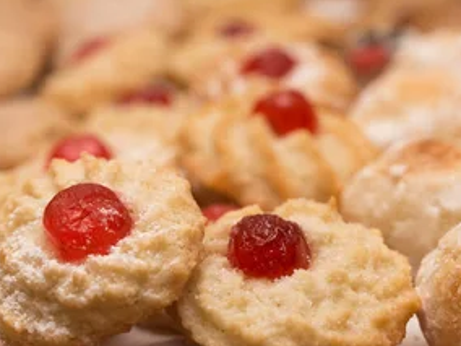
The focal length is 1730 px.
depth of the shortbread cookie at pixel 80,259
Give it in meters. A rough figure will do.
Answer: approx. 0.35 m
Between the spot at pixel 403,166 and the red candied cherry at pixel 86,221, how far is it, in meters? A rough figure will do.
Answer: approx. 0.08 m
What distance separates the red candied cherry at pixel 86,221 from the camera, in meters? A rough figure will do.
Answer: approx. 0.35 m
